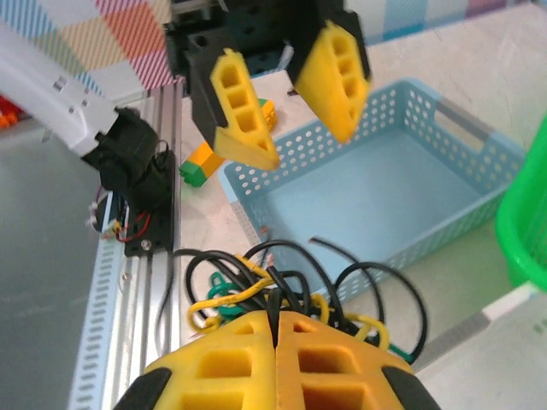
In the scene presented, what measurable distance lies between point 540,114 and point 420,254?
12.15 inches

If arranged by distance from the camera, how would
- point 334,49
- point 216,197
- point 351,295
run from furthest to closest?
1. point 216,197
2. point 351,295
3. point 334,49

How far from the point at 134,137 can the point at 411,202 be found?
0.364m

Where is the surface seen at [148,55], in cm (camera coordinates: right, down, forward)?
(-24.3, -30.2, 66.9)

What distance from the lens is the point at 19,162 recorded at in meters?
0.669

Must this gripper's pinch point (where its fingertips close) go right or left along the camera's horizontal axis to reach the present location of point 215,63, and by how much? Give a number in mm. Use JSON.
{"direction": "left", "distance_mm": 29}

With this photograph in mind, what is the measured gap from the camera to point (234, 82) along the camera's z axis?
0.177m

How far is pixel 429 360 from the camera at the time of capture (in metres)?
0.259

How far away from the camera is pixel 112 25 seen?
0.615 metres

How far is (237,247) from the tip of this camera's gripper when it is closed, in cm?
36.0

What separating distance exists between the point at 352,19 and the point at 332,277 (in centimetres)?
28.1

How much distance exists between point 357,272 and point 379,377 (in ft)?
0.883

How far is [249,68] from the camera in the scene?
0.221m

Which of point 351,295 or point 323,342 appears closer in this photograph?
point 323,342

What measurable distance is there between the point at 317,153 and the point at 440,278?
0.225 meters

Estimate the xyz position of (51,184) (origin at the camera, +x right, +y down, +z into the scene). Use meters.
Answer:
(-0.399, -0.040, 0.609)

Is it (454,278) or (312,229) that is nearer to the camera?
(454,278)

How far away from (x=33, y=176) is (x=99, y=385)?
447mm

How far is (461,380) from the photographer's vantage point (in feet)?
1.019

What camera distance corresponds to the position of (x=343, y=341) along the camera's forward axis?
0.240 ft

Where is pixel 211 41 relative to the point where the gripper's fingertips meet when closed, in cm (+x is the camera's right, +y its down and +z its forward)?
(-3.1, -11.9, 7.7)

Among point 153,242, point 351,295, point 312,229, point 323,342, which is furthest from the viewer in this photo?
point 153,242

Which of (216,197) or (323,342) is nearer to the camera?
(323,342)

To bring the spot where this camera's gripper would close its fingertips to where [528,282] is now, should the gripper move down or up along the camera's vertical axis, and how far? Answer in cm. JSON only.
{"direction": "down", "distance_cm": 2.7}

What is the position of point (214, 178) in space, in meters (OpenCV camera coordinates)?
(-0.086, -0.043, 0.533)

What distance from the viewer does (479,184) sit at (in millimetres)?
413

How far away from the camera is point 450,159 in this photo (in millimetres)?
439
